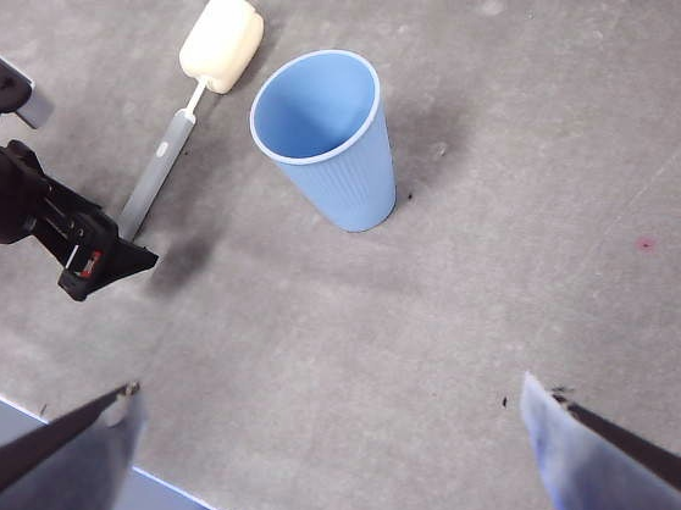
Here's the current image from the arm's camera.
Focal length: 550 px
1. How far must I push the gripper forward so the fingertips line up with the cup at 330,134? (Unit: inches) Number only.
11.9
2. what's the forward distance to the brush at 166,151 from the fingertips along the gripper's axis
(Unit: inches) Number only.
15.1
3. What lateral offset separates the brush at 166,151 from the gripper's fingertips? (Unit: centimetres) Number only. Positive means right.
-15.2
